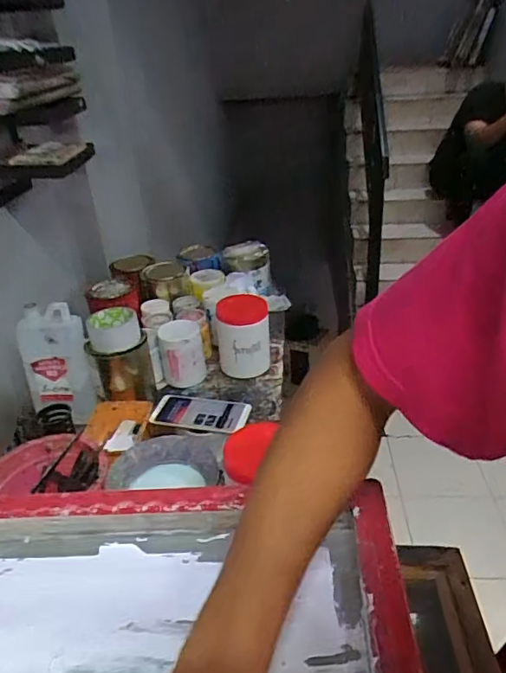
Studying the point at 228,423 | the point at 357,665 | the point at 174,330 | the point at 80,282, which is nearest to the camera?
the point at 357,665

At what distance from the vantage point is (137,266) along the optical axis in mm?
1197

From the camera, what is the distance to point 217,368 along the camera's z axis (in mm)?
1064

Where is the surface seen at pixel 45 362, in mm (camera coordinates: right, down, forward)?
(-353, 45, 861)

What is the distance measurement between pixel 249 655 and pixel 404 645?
0.109m

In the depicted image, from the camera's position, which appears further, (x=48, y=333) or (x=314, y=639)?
(x=48, y=333)

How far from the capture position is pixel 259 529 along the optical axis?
344 mm

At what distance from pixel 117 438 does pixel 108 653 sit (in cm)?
48.5

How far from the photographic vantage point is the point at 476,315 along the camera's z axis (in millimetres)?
271

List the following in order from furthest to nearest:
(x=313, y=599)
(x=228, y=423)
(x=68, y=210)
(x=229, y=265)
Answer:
(x=229, y=265)
(x=68, y=210)
(x=228, y=423)
(x=313, y=599)

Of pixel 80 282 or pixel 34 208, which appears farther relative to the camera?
pixel 80 282

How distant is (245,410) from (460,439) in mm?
521

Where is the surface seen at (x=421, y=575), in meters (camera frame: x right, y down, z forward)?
(0.157, 0.223, 0.470)

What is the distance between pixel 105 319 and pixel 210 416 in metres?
0.263

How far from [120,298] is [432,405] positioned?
85.5 centimetres

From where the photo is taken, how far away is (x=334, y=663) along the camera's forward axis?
357 mm

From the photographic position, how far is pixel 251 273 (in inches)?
48.00

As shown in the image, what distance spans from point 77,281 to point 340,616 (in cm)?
118.5

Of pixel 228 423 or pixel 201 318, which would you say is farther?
pixel 201 318

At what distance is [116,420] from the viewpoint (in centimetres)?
88.7

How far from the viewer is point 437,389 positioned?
0.319 metres

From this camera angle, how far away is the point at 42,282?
1.298 m

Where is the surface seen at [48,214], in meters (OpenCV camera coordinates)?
(-0.436, -0.261, 1.076)
